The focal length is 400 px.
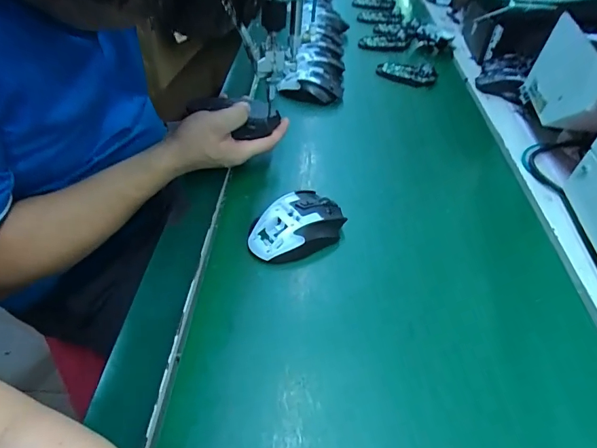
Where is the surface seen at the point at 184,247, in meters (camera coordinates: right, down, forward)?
(-0.122, 0.025, 0.424)

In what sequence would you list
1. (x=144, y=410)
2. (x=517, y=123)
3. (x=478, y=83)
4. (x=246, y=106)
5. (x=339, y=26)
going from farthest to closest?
1. (x=339, y=26)
2. (x=478, y=83)
3. (x=517, y=123)
4. (x=246, y=106)
5. (x=144, y=410)

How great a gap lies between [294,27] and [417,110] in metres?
0.336

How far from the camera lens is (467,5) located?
1.002 metres

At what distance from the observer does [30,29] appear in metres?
0.377

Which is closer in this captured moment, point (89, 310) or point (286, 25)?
point (286, 25)

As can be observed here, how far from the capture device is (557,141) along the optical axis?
25.20 inches

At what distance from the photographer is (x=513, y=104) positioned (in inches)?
28.87

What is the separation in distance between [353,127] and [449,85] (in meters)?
0.280

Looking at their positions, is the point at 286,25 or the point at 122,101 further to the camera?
the point at 122,101

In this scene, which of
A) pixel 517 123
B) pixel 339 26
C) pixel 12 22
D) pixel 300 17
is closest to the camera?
pixel 12 22

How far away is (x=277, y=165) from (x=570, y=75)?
0.420 m

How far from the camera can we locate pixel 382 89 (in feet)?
2.503

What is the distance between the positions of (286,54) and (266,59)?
0.027 m

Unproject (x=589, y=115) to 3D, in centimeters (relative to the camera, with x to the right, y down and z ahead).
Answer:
(37.4, -14.0, 51.6)

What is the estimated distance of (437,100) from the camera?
748 mm

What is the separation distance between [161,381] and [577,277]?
0.445 meters

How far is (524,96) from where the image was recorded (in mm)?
699

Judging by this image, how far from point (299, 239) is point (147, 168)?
0.196 meters

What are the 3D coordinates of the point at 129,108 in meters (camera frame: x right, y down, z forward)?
(-0.243, -0.165, 0.574)

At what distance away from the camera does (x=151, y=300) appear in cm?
37.7

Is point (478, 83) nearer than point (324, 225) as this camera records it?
No

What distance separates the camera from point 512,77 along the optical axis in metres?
0.746
